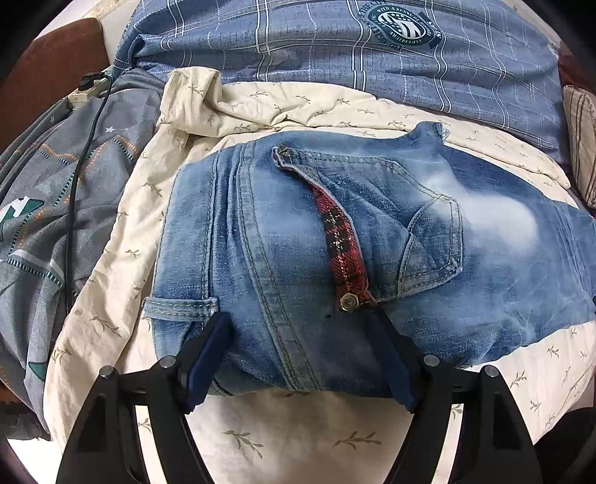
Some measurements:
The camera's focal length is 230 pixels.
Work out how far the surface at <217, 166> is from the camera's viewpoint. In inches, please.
It's 5.8 in away.
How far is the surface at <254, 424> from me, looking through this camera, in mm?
Roughly 103 mm.
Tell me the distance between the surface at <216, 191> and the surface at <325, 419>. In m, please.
Just about 0.152 m.
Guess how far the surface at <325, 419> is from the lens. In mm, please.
103 mm from the camera.
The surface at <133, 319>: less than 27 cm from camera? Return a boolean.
True
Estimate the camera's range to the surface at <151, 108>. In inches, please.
Close to 9.1 in.
